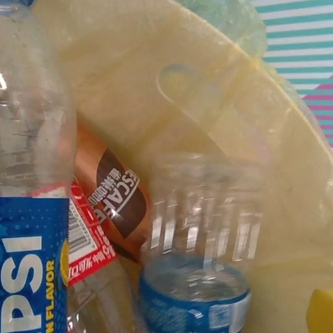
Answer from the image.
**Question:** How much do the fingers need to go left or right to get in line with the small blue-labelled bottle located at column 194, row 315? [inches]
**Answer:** right: 0.9

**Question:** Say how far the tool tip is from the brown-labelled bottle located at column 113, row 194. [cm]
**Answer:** 10.9

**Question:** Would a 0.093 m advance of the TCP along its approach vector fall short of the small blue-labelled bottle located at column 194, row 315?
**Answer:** no

